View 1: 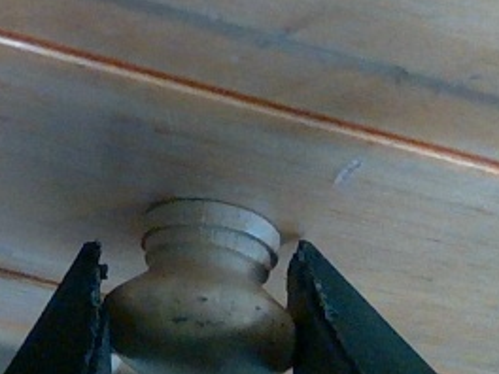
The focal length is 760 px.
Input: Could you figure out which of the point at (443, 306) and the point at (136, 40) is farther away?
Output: The point at (443, 306) lies farther out.
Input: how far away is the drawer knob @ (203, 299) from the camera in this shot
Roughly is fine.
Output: Roughly 9 centimeters from the viewpoint.
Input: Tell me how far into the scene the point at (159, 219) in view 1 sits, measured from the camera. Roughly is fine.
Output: I'd estimate 10 centimeters.
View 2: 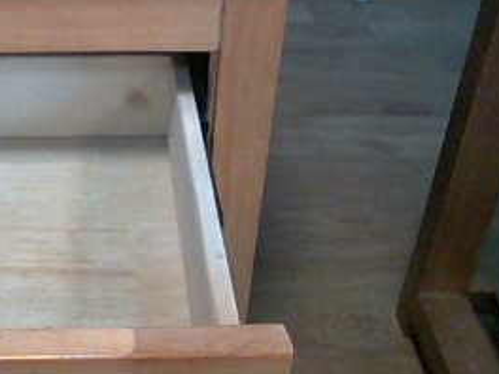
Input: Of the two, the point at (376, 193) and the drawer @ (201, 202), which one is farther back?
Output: The point at (376, 193), by depth.
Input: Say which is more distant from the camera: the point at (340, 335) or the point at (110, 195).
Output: Looks like the point at (340, 335).
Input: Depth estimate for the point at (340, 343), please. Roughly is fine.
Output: I'd say 82 centimeters.
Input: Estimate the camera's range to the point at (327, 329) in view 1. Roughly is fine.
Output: 8 centimeters, roughly.
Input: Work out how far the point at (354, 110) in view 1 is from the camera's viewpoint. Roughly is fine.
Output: It's roughly 8 centimeters from the lens.
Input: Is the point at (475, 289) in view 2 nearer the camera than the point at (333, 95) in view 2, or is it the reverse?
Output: The point at (475, 289) in view 2, I think.
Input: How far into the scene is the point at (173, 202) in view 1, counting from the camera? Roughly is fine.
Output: 9 centimeters.
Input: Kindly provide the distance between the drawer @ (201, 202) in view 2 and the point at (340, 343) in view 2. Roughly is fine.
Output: Approximately 48 centimeters.
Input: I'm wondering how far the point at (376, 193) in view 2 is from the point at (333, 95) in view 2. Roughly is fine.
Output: 25 centimeters
